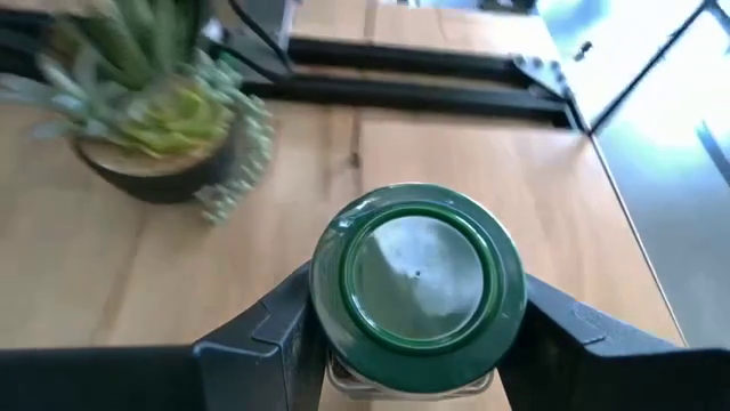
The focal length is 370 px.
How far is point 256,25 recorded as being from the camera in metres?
0.35

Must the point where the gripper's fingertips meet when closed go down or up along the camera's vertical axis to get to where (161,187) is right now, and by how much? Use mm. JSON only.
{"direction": "up", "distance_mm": 30}

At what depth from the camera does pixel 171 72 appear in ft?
0.78

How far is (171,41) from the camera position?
0.763 feet

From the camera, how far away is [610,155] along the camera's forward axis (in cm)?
152.5

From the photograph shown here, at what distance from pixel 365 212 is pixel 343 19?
408 mm

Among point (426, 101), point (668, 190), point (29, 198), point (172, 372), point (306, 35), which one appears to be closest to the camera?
point (172, 372)

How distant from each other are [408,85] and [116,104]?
244 mm

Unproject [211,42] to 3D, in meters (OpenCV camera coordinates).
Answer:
(-0.144, -0.146, 0.328)

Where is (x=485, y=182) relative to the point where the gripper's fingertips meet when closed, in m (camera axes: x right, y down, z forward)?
(0.073, -0.036, 0.163)

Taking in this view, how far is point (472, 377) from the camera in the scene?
0.224 feet

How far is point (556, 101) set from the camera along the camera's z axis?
372 mm

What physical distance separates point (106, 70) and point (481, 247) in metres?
0.25

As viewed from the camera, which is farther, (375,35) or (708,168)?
(708,168)

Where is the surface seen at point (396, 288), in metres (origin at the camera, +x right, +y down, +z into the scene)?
(0.005, 0.017, 0.074)

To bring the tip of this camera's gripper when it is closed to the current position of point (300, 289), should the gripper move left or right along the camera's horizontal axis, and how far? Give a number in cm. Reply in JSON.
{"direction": "left", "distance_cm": 2.6}

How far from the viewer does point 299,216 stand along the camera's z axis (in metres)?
0.29

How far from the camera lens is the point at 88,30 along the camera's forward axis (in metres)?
0.21

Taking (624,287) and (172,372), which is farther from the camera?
(624,287)

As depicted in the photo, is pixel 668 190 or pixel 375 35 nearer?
pixel 375 35

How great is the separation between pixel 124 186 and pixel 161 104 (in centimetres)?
6.1

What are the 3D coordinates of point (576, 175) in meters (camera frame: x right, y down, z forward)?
(0.159, -0.024, 0.286)

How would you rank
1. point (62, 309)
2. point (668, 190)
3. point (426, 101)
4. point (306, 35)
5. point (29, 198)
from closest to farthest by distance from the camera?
point (62, 309)
point (29, 198)
point (426, 101)
point (306, 35)
point (668, 190)

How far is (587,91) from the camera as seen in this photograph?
5.626 feet

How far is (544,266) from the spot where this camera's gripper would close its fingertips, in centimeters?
16.8

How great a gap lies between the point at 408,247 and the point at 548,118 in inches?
13.77

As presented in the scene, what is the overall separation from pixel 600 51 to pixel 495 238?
2.31 m
